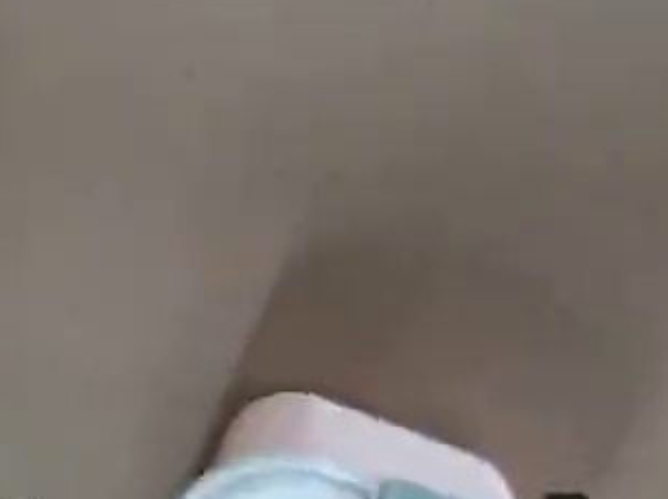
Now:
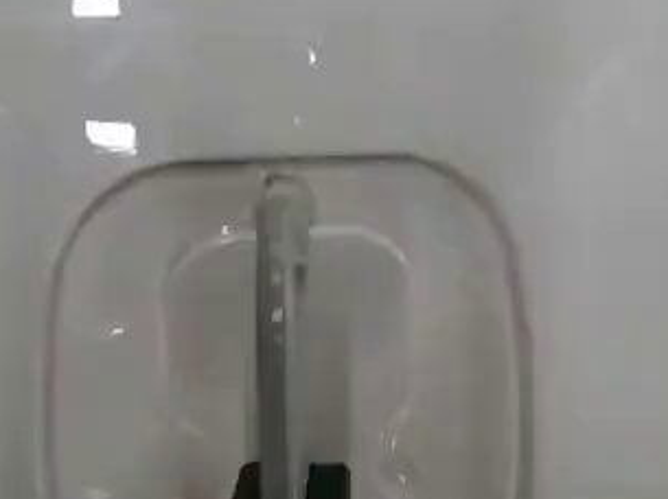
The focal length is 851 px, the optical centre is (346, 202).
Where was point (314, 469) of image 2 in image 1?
on the gripper
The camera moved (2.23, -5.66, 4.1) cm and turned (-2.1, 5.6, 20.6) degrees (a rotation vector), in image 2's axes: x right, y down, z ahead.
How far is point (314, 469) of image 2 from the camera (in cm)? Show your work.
Same point in image 1: it moves with the camera, so can't triangulate
Estimated depth ≈ 14.5 cm
